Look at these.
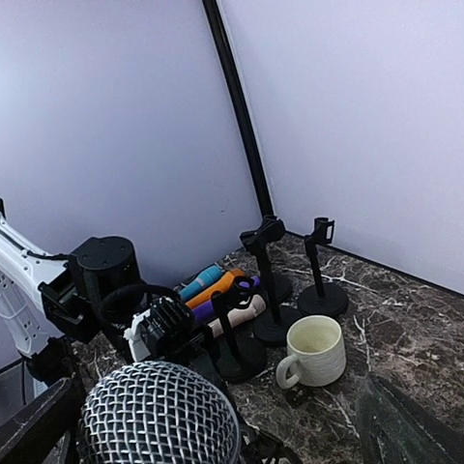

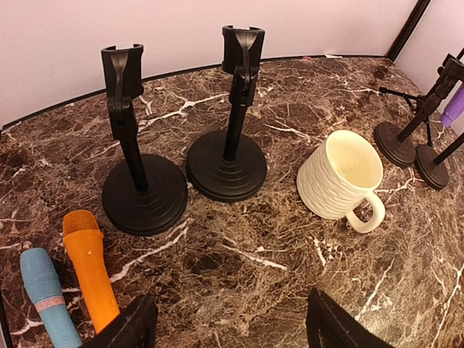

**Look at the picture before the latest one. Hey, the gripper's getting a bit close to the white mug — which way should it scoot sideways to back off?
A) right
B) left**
B

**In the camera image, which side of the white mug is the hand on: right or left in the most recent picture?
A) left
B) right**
A

